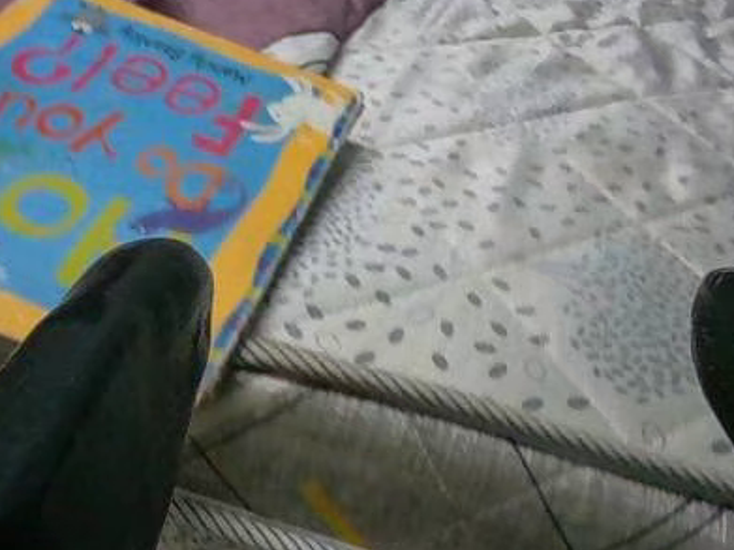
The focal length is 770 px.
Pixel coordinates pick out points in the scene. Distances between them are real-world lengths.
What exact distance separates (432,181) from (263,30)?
0.438ft

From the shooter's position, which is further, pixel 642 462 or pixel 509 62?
pixel 509 62

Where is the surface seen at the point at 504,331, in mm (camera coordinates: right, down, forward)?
(55, 23, 305)

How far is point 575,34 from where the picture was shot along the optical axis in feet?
1.741

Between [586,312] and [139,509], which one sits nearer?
[139,509]

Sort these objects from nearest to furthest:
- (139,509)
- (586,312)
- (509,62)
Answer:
1. (139,509)
2. (586,312)
3. (509,62)

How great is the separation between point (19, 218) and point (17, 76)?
0.268ft

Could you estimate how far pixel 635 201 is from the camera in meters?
0.383

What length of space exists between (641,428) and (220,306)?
159mm

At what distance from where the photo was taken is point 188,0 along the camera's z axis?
1.414 ft

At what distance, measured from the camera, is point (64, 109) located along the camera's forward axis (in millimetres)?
323

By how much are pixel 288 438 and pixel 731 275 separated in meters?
0.209

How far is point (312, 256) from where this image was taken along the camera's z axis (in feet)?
1.055

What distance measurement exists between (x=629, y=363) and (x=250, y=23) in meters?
0.271

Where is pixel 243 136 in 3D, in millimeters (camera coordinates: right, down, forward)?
(-54, -61, 338)

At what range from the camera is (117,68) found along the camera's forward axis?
0.346 m

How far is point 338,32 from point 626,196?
0.193 m

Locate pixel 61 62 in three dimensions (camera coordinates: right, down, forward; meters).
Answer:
(-0.134, -0.093, 0.340)

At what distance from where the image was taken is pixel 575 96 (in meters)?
0.459

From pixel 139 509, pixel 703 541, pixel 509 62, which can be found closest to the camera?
pixel 139 509

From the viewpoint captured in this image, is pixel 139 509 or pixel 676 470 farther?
pixel 676 470

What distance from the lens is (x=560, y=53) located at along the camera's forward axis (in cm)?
50.3

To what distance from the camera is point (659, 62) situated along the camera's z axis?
1.691 ft
